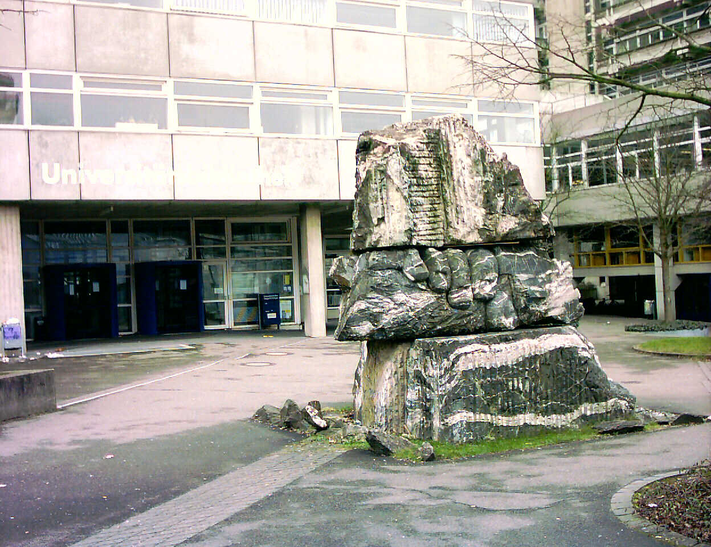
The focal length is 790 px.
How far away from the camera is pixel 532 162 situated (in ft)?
86.3

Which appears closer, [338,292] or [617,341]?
[617,341]

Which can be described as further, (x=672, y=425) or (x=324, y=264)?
(x=324, y=264)

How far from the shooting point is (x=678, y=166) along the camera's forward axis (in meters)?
26.1

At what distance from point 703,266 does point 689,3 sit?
78.8ft

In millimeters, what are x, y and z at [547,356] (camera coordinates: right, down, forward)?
(2159, 933, 8914)

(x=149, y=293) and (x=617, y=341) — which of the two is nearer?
(x=617, y=341)

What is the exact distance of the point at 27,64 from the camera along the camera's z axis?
1956cm

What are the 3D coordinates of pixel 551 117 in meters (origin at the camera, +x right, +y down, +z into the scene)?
(8.36, -6.64, 33.72)

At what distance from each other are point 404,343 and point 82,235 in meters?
20.3

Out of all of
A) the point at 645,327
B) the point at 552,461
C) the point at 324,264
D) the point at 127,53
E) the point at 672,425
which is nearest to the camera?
the point at 552,461

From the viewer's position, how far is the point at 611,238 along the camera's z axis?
111ft

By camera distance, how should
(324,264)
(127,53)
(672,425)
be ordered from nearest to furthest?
(672,425) < (127,53) < (324,264)

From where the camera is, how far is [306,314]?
2402 centimetres

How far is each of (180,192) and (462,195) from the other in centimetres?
1337

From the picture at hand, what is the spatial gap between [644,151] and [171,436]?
22.0 m

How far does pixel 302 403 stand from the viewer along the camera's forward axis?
11.8 m

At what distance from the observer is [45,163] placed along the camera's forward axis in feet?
63.6

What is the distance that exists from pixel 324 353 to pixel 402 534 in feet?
44.4

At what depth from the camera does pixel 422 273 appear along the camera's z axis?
28.3 ft

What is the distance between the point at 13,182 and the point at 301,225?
8.42m

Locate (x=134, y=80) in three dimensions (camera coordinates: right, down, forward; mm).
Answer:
(-5809, -5074, 20828)

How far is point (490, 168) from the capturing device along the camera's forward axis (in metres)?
9.22
